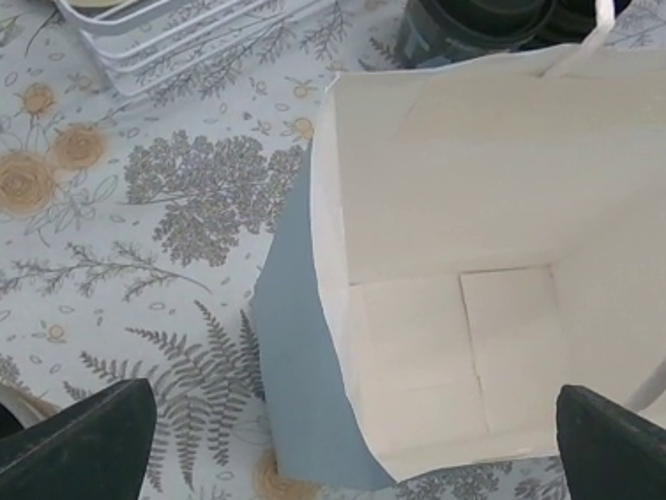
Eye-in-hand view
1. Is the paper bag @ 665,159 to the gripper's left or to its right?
To line up with the paper bag @ 665,159, the gripper must shift right.
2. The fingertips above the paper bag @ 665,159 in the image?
No.
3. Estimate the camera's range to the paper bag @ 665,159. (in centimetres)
From the viewpoint of this photo, the paper bag @ 665,159 is 29.7 cm away.
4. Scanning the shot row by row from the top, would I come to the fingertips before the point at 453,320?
No.
